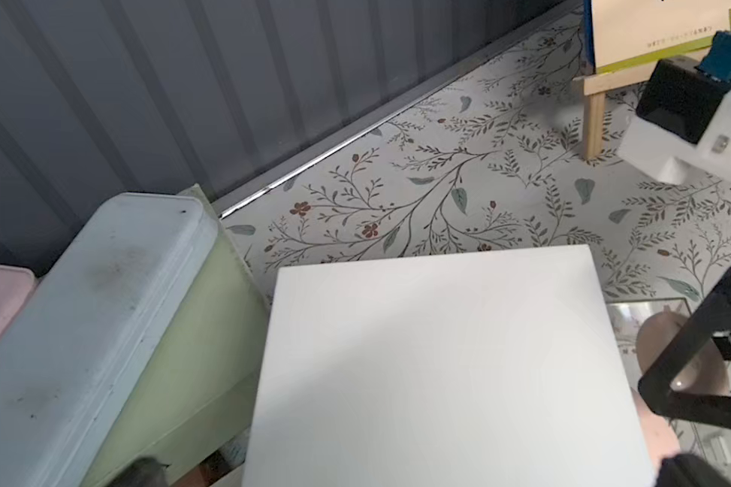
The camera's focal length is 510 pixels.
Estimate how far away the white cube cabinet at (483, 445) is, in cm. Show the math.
Real span: about 16.3 cm
Opposite edges: (249, 445), (646, 445)
Apparent span = 646 - 249 = 397 px
Distance from the camera = focal length * real span / apparent span = 510 * 16.3 / 397 = 20.9 cm
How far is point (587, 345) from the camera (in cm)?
23.0
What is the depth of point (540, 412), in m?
0.213
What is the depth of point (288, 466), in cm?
20.8
